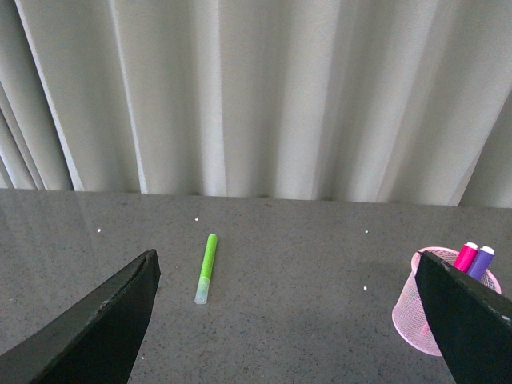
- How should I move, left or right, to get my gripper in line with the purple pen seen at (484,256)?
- right
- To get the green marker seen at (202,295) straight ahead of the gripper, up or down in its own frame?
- down
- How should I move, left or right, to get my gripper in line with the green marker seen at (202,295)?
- left
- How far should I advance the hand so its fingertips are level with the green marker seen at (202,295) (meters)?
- 0.231m
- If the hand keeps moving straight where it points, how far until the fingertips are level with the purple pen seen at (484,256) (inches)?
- 6.8in
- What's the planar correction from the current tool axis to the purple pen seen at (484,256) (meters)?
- 0.226m to the right, 0.146m down
